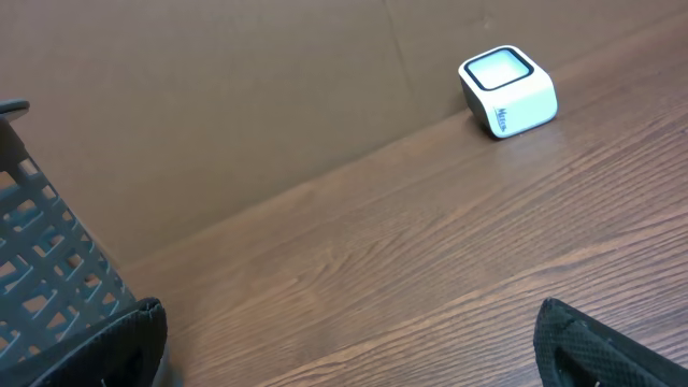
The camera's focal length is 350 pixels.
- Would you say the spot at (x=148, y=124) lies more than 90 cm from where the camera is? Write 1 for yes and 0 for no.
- 0
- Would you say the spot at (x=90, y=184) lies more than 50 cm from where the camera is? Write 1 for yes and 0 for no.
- 1
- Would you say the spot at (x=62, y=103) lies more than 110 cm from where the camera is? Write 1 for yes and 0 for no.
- 0
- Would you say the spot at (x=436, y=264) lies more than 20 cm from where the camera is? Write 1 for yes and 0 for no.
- 1
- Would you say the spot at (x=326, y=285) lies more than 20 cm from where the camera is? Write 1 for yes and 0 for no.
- 1
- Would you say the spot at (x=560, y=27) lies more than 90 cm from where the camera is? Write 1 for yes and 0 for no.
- 0
